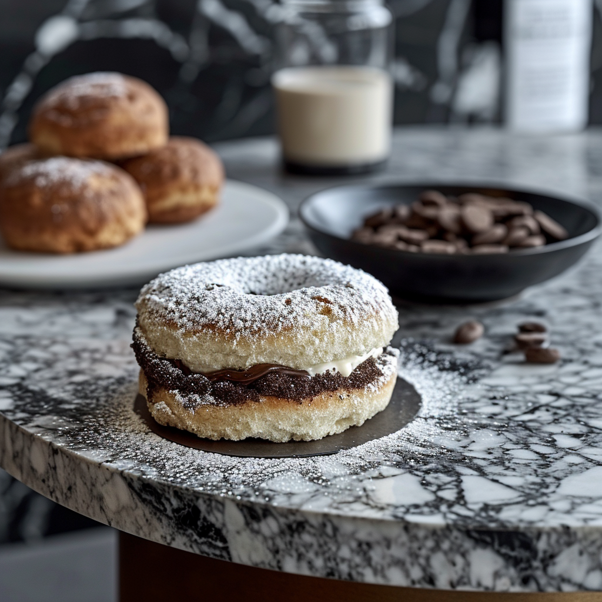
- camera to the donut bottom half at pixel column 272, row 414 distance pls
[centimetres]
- 45.2 cm
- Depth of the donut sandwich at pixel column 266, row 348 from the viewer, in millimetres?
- 450 mm
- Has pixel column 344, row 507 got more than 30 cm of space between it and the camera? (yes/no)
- yes
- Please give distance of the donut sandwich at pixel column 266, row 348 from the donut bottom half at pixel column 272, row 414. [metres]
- 0.023 m
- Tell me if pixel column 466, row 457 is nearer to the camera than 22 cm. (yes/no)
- no
